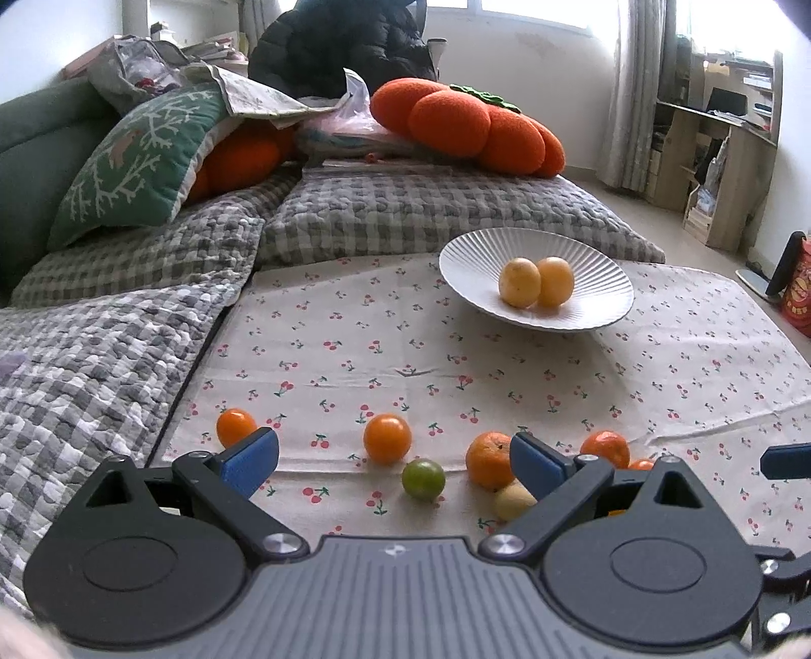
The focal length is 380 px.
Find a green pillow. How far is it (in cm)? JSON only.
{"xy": [137, 162], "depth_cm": 39.8}
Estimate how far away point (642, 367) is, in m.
0.319
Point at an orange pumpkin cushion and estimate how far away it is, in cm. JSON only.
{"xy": [467, 126], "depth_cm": 49.5}
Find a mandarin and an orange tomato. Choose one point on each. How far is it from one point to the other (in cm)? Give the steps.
Mandarin: pixel (489, 459), depth: about 22.5 cm
Orange tomato: pixel (386, 438), depth: about 24.5 cm
Gap across the image: about 6.5 cm
Depth gap = 24.5 - 22.5 = 2.0 cm
Distance = sqrt(gap across the image^2 + depth gap^2) = sqrt(6.5^2 + 2.0^2) = 6.8 cm
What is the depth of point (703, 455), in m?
0.231
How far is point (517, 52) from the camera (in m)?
1.709
